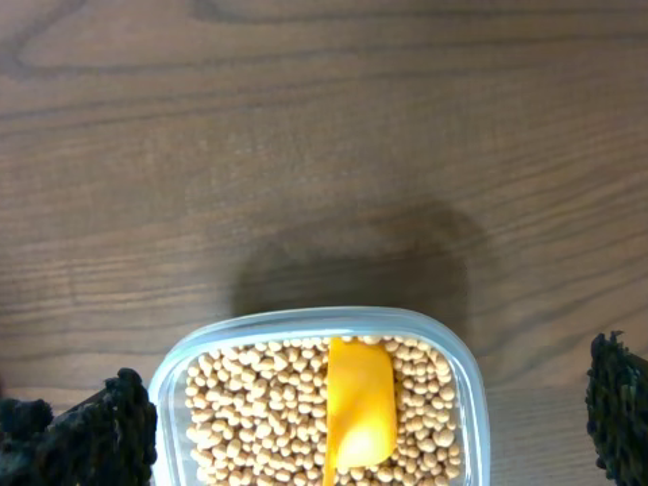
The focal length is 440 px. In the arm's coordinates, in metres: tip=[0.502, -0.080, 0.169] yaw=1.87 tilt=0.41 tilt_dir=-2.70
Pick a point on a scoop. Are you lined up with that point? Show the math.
Scoop: pixel (362, 407)
Going straight down, the gripper lands at: (370, 309)
Error right in the image: about -0.002 m
Error up in the image: about -0.045 m
Image right, in the arm's axes = (cos(yaw), sin(yaw)) = (cos(1.87), sin(1.87)) = (-0.295, 0.956)
Image up, in the arm's axes = (-sin(yaw), cos(yaw)) = (-0.956, -0.295)
Move = error right * image right + error up * image up = -0.002 * (-0.295, 0.956) + (-0.045) * (-0.956, -0.295) = (0.044, 0.011) m
Target = tip + move = (0.502, -0.080) + (0.044, 0.011) = (0.546, -0.069) m
Length of the move = sqrt(0.044^2 + 0.011^2) = 0.045 m
Lined up (within 0.02 m)? 0.045 >= 0.02, so no
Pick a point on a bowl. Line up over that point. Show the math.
Bowl: pixel (326, 321)
Going straight down, the gripper lands at: (370, 309)
Error right in the image: about -0.021 m
Error up in the image: about -0.006 m
Image right, in the arm's axes = (cos(yaw), sin(yaw)) = (cos(1.87), sin(1.87)) = (-0.295, 0.956)
Image up, in the arm's axes = (-sin(yaw), cos(yaw)) = (-0.956, -0.295)
Move = error right * image right + error up * image up = -0.021 * (-0.295, 0.956) + (-0.006) * (-0.956, -0.295) = (0.012, -0.018) m
Target = tip + move = (0.502, -0.080) + (0.012, -0.018) = (0.514, -0.098) m
Length of the move = sqrt(0.012^2 + (-0.018)^2) = 0.022 m
Lined up to begin with (within 0.02 m)? 0.022 >= 0.02, so no
